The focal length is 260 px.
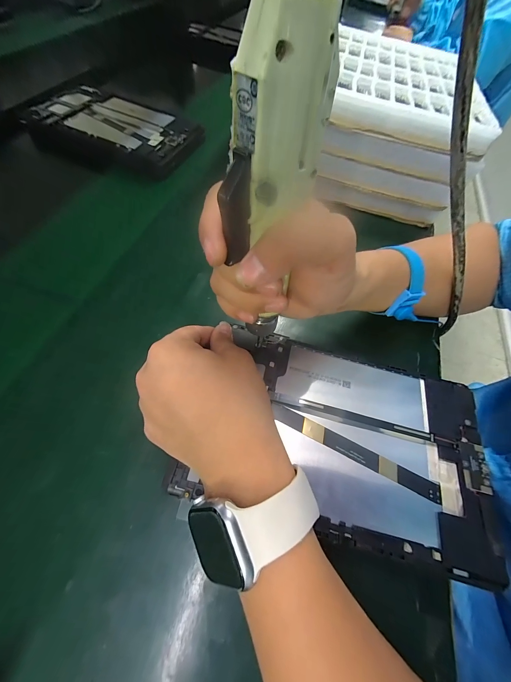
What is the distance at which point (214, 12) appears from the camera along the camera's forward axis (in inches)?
35.13

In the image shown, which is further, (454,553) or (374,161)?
(374,161)

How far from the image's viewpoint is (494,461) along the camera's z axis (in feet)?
0.763

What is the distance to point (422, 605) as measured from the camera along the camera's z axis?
0.188 m

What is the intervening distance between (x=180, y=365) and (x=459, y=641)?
1.034 ft

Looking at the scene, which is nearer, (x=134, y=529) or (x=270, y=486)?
(x=270, y=486)

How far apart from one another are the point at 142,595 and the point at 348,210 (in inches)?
19.93

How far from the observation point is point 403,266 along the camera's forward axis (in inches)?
8.83

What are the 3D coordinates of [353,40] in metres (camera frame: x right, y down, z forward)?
(0.163, -0.500, 0.441)

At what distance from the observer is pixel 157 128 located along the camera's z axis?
0.430 meters

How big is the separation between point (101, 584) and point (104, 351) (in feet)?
0.585

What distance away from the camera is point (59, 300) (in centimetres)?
28.8

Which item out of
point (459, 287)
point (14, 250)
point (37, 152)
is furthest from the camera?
point (37, 152)

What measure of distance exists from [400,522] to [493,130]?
441 millimetres

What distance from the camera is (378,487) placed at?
20.3cm

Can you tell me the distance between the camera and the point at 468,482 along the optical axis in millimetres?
209

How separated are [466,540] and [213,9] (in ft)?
4.804

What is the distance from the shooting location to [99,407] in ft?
0.759

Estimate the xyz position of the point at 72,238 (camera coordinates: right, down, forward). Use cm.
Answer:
(-22.8, -12.7, 32.8)

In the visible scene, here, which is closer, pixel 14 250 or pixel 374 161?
pixel 14 250

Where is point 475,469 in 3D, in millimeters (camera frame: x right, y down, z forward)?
(177, 104, 213)

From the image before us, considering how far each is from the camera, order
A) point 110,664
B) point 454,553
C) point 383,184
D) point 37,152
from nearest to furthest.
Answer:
point 110,664
point 454,553
point 383,184
point 37,152

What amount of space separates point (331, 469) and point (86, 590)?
0.613ft
